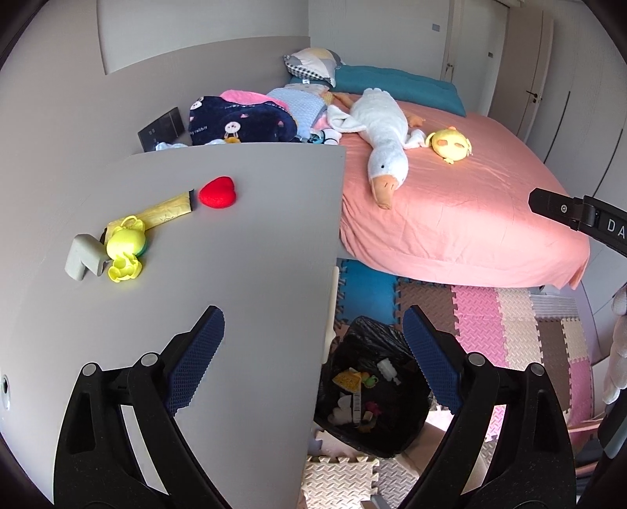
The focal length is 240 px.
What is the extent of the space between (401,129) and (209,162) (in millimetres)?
856

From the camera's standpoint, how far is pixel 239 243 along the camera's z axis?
237 millimetres

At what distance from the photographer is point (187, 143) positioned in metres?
0.611

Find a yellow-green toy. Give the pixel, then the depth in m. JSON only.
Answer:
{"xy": [124, 251], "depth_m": 0.200}

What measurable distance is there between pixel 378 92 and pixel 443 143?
441 millimetres

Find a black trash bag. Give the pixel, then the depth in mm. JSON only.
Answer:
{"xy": [365, 337], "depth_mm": 728}

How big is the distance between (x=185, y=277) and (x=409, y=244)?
81.9cm

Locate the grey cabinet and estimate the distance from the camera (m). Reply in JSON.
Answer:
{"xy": [255, 251], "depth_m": 0.231}

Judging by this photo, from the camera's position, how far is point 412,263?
0.942 meters

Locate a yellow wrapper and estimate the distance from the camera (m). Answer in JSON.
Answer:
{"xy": [167, 206], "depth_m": 0.260}

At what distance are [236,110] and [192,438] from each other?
666 mm

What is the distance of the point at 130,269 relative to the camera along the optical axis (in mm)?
201

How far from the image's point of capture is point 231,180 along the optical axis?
0.912 ft

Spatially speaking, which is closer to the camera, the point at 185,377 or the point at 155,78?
the point at 185,377

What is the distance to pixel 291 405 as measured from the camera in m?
0.143

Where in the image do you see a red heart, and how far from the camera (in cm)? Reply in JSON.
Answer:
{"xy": [216, 191], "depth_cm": 26.2}

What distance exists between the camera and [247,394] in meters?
0.147

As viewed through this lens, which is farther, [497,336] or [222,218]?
[497,336]

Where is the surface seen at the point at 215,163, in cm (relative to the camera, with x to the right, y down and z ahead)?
(-15.8, -13.6, 34.3)

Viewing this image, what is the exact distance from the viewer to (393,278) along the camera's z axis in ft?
3.578

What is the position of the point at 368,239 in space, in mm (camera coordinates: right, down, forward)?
(198, -37, 883)
